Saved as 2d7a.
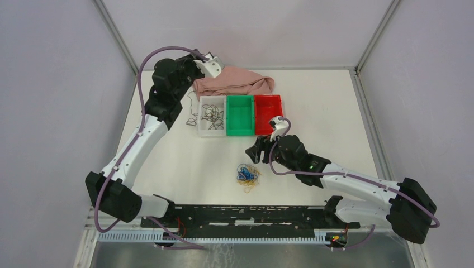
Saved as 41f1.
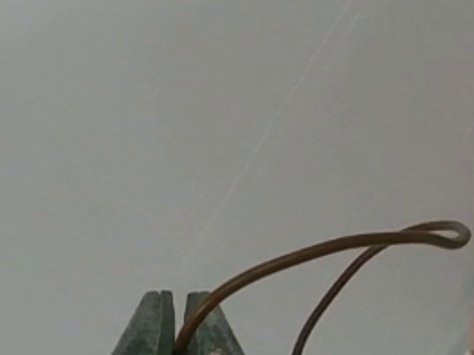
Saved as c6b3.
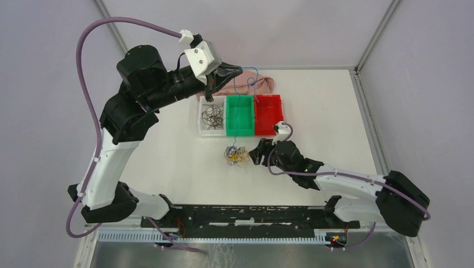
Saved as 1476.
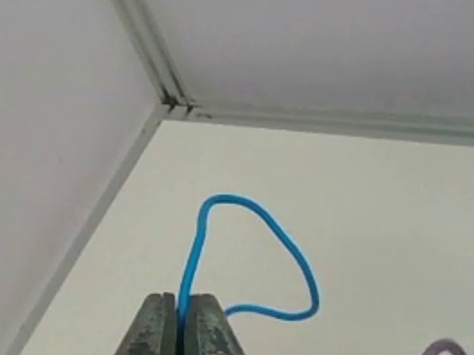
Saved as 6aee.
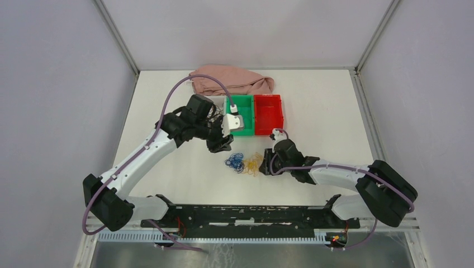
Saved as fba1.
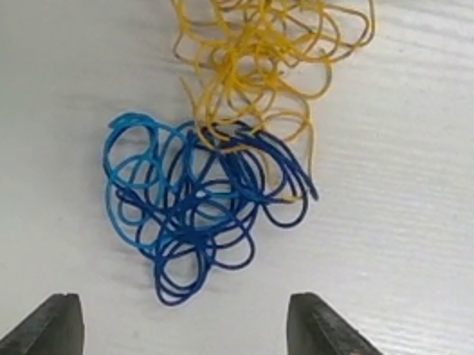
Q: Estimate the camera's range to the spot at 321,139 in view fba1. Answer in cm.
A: The spot at 321,139 in view fba1 sits 34 centimeters from the camera.
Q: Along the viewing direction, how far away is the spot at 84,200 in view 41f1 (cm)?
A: The scene depth at the spot at 84,200 in view 41f1 is 51 centimeters.
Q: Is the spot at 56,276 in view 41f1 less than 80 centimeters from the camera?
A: yes
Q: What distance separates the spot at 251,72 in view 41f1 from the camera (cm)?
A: The depth of the spot at 251,72 in view 41f1 is 50 centimeters.
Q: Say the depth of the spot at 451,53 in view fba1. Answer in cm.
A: From where the picture was taken, the spot at 451,53 in view fba1 is about 34 centimeters away.
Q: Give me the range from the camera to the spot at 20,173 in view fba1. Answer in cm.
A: The distance between the lens and the spot at 20,173 in view fba1 is 33 centimeters.
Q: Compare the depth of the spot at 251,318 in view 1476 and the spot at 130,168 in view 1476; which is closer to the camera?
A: Between the spot at 130,168 in view 1476 and the spot at 251,318 in view 1476, the nearer to the camera turns out to be the spot at 251,318 in view 1476.
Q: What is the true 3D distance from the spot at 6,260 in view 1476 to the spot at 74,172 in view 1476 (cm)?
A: The Euclidean distance from the spot at 6,260 in view 1476 to the spot at 74,172 in view 1476 measures 15 centimeters.
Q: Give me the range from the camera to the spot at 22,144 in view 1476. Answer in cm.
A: In camera coordinates, the spot at 22,144 in view 1476 has a depth of 89 centimeters.
